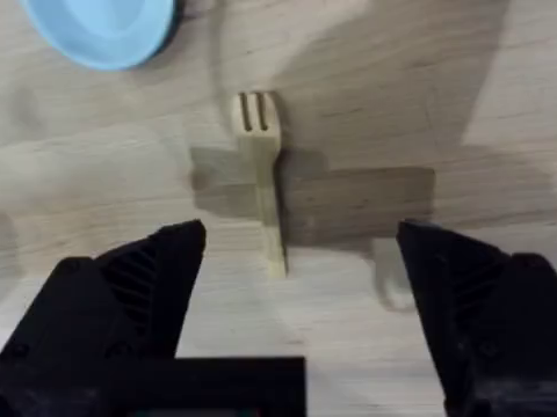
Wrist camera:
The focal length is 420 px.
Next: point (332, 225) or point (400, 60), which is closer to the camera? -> point (400, 60)
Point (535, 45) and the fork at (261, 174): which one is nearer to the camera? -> point (535, 45)
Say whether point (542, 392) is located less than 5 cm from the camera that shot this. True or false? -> false
